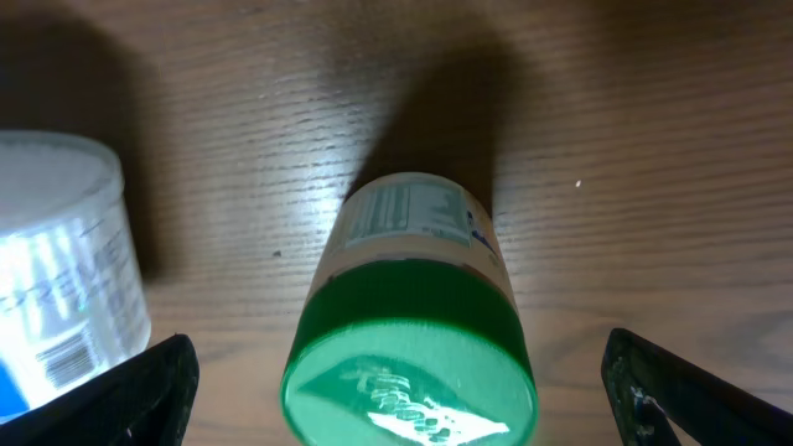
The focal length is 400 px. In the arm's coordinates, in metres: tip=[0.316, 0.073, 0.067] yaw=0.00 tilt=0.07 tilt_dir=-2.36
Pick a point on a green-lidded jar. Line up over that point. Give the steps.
Green-lidded jar: pixel (409, 373)
Spot straight below the gripper: (391, 368)
Gap right in the image ≈ 0.004 m
Gap up in the image ≈ -0.001 m
Image right, in the arm's axes = (cos(yaw), sin(yaw)) = (cos(0.00), sin(0.00)) = (1.000, 0.000)
Image up, in the arm's axes = (-sin(yaw), cos(yaw)) = (0.000, 1.000)
Move = gap right · image right + gap up · image up = 0.004 · (1.000, 0.000) + (-0.001) · (0.000, 1.000) = (0.004, -0.001) m
Target = tip + move = (0.316, 0.073) + (0.004, -0.001) = (0.320, 0.072) m
Length of the move = √(0.004² + (-0.001)²) = 0.004 m
Lined up before the move (within 0.02 m)? 0.004 < 0.02, so yes
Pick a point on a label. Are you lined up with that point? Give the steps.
Label: pixel (411, 217)
Spot straight below the gripper: (391, 368)
Gap right in the image ≈ 0.003 m
Gap up in the image ≈ 0.019 m
Image right, in the arm's axes = (cos(yaw), sin(yaw)) = (cos(0.00), sin(0.00)) = (1.000, 0.000)
Image up, in the arm's axes = (-sin(yaw), cos(yaw)) = (0.000, 1.000)
Move = gap right · image right + gap up · image up = 0.003 · (1.000, 0.000) + 0.019 · (0.000, 1.000) = (0.003, 0.019) m
Target = tip + move = (0.316, 0.073) + (0.003, 0.019) = (0.319, 0.092) m
Length of the move = √(0.003² + 0.019²) = 0.019 m
Lined up (within 0.02 m)? 0.019 < 0.02, so yes
